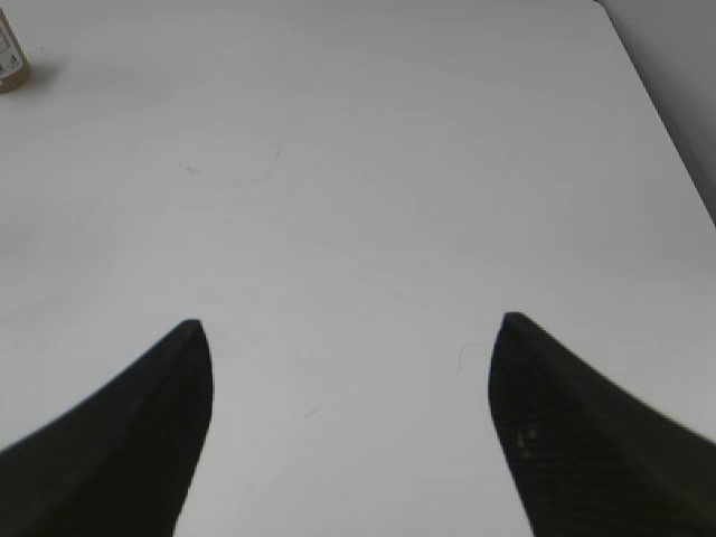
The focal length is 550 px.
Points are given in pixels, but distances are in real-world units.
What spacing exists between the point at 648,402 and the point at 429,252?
0.166 m

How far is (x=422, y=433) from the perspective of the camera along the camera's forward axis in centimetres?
32.0

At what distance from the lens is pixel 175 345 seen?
102 mm

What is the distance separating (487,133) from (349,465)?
0.985 feet

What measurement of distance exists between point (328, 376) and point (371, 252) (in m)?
0.100

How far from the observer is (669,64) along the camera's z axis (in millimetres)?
540

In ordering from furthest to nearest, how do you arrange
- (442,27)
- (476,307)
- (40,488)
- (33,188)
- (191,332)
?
(442,27) → (33,188) → (476,307) → (191,332) → (40,488)

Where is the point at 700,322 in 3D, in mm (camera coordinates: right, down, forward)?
(226, 50, 367)

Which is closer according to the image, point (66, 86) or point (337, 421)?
point (337, 421)

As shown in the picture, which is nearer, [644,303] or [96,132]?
[644,303]

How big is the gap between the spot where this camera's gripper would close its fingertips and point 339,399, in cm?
22.1

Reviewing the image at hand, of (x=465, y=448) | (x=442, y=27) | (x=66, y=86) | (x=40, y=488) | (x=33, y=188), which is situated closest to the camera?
(x=40, y=488)

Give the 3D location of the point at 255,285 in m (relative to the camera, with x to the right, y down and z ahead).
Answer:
(-0.072, 0.026, 0.379)

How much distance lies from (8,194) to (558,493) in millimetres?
459

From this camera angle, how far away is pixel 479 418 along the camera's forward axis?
326 mm

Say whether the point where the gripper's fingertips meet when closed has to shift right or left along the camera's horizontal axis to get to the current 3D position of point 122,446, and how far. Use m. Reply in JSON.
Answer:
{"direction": "left", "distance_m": 0.031}

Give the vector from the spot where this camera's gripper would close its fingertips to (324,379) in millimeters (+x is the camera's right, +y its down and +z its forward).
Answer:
(-21, 56, 217)

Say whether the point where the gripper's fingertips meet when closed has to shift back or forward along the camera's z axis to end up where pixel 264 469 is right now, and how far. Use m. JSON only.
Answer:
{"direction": "forward", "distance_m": 0.186}

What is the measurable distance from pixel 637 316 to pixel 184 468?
1.132ft

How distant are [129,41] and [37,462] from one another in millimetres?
564

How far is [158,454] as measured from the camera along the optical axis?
0.089m

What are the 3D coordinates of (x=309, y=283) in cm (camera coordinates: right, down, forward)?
(-3.6, 2.5, 38.1)

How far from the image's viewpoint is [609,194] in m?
0.436

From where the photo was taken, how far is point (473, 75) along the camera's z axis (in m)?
0.524

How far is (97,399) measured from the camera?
0.084 m

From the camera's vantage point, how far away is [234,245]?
40.0 cm
